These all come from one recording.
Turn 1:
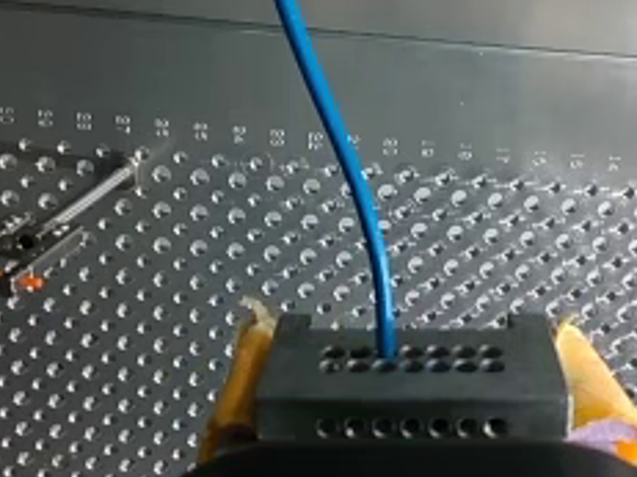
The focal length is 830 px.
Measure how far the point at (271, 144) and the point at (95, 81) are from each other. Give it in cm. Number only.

9.4

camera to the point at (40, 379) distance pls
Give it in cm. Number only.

49.6

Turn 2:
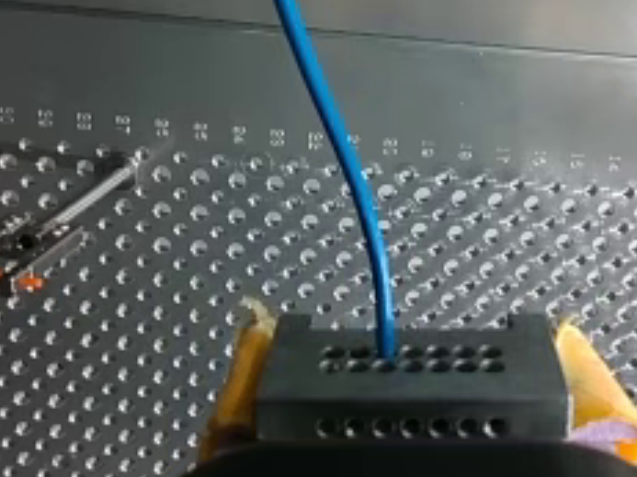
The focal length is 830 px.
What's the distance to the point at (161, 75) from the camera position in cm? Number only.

43.7

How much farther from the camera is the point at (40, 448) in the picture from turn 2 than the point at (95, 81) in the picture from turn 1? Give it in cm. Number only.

7.2

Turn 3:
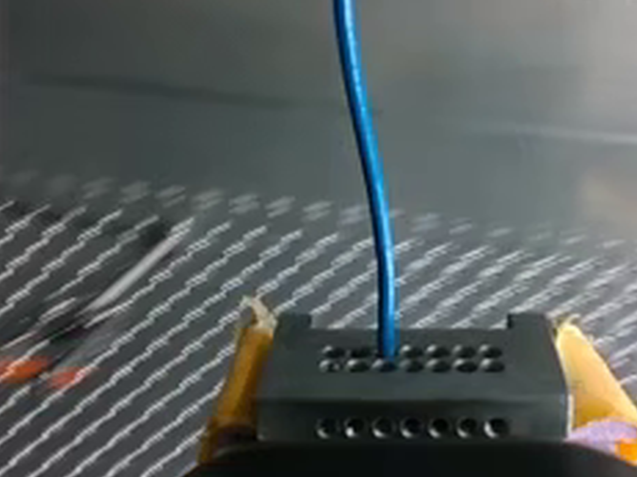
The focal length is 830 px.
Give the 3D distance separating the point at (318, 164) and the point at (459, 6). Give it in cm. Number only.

10.9

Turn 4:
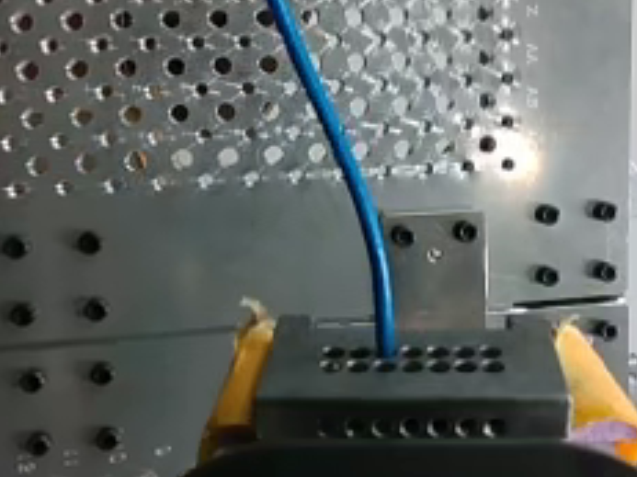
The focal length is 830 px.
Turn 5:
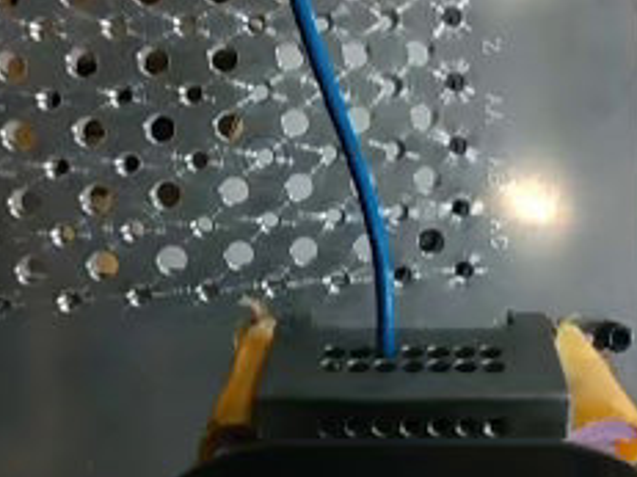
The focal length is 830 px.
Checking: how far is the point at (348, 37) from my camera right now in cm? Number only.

25.3

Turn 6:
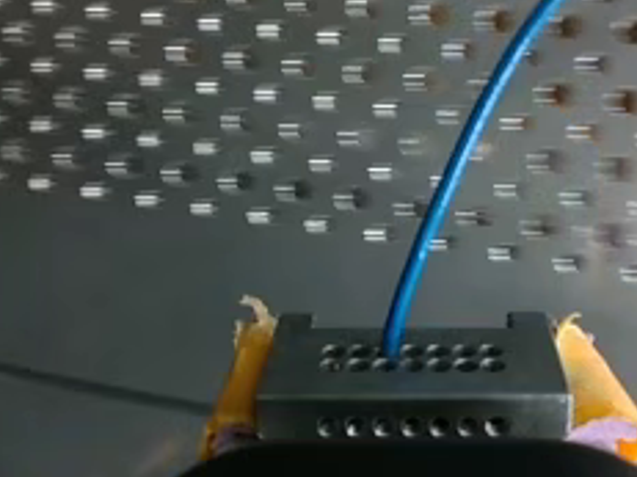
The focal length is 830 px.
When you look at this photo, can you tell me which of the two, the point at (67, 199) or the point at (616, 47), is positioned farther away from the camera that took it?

point at (67, 199)

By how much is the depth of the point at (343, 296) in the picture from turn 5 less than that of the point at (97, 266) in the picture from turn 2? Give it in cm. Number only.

21.1

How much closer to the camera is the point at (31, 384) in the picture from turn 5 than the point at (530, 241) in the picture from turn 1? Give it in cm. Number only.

19.0

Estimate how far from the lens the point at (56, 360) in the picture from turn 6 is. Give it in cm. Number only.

30.5

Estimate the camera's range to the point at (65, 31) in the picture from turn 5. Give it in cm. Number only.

25.0

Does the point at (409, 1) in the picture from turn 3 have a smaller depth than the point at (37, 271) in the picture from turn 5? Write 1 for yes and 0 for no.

0

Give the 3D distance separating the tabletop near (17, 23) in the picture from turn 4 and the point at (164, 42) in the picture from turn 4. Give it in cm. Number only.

6.0

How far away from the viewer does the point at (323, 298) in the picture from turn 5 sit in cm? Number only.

26.0

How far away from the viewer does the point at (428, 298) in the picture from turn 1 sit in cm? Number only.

46.2

